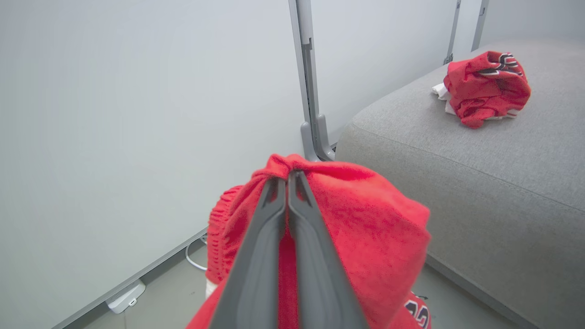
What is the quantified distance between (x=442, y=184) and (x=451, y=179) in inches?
0.67

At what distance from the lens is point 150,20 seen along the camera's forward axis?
1.409 ft

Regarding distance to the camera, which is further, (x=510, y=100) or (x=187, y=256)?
(x=187, y=256)

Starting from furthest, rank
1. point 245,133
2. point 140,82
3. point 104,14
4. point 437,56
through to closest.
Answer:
point 437,56, point 245,133, point 140,82, point 104,14

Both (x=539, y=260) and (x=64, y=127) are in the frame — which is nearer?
(x=539, y=260)

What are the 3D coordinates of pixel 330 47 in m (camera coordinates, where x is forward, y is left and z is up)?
(0.748, -0.128, 0.369)

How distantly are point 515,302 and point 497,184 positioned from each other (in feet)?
0.684

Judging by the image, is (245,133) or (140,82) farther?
(245,133)

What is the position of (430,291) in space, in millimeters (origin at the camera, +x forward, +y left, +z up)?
(510, -323, -314)

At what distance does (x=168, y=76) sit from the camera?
48.5 cm

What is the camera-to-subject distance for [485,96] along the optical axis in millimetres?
379

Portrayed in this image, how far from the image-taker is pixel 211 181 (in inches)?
25.40

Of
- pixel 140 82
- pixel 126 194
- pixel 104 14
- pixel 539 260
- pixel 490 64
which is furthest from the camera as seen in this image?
pixel 126 194

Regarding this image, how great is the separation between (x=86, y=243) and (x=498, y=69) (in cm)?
88.7

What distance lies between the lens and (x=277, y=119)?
0.718m

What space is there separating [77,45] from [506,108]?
753 mm

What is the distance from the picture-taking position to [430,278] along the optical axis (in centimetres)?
53.2

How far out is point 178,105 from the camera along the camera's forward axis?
0.519 meters

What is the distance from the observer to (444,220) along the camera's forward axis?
15.77 inches

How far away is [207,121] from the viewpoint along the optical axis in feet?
1.892

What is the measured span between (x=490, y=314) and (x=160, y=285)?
829 millimetres

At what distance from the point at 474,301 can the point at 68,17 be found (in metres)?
0.968

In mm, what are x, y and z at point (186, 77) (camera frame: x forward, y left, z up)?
(508, 243, 182)
